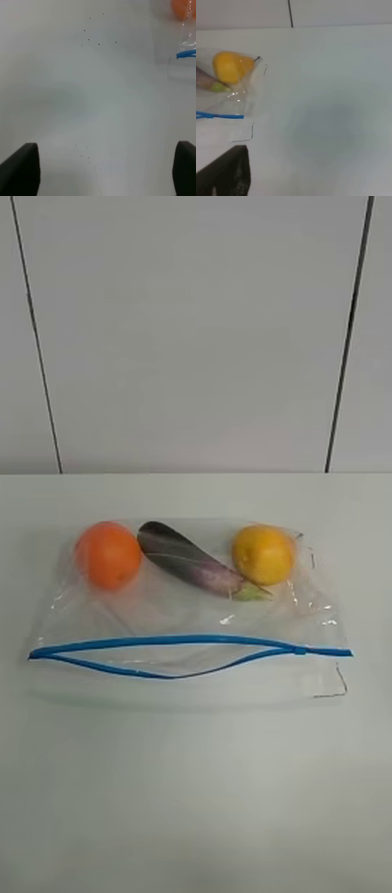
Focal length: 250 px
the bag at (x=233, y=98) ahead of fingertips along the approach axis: 374 mm
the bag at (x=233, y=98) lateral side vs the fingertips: left
